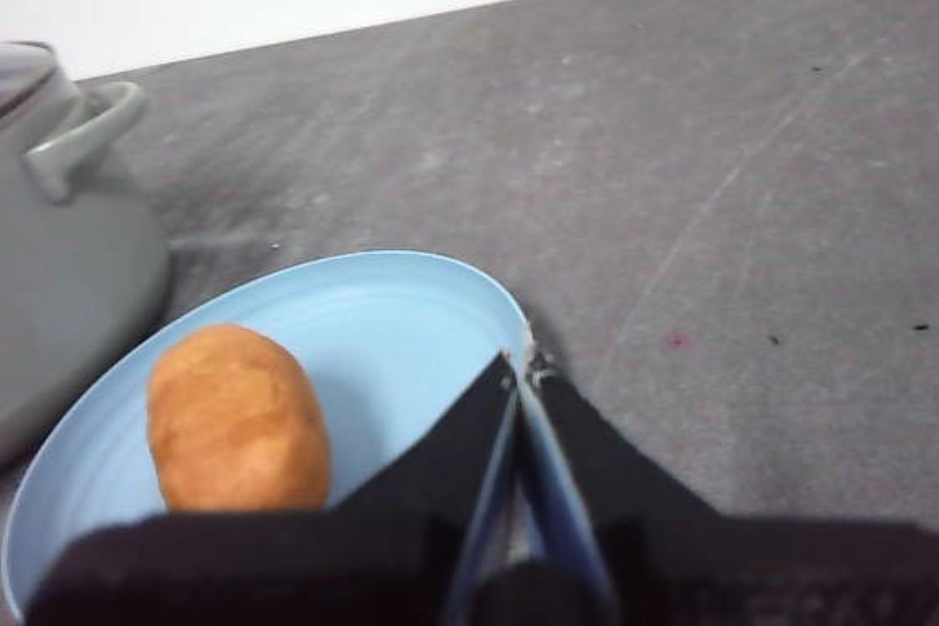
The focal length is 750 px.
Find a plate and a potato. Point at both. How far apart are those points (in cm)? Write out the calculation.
Plate: at (391, 326), depth ≈ 34.5 cm
Potato: at (238, 421), depth ≈ 24.3 cm
Difference in the image plane ≈ 3.6 cm
Depth difference = 34.5 - 24.3 = 10.2 cm
Total distance = sqrt(difference in the image plane^2 + depth difference^2) = sqrt(3.6^2 + 10.2^2) = 10.8 cm
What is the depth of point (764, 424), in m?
0.262
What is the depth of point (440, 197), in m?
0.453
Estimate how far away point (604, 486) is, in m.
0.084
